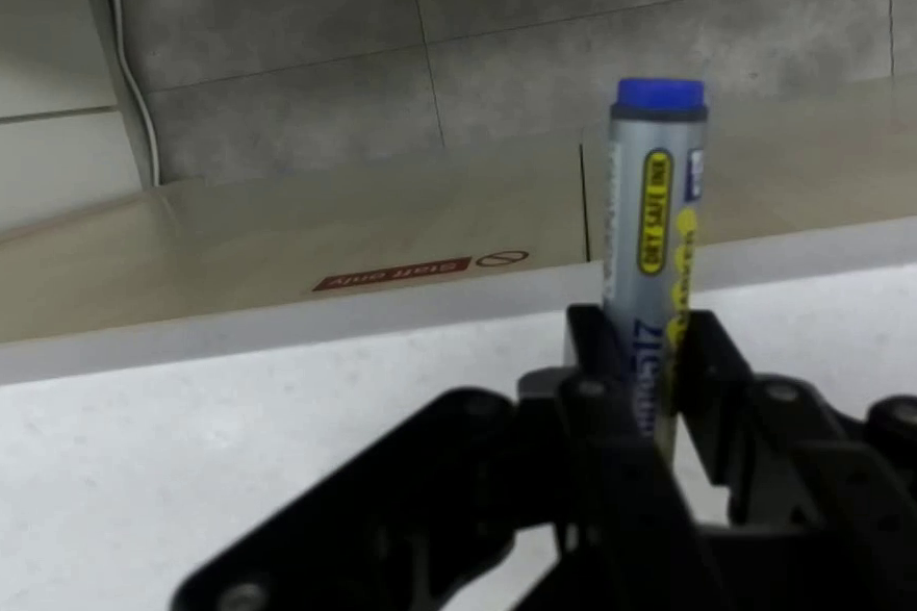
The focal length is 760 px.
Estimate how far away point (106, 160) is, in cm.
97.8
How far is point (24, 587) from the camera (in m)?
0.245
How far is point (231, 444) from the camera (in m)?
0.224
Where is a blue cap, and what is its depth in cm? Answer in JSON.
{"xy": [658, 94], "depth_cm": 14.5}
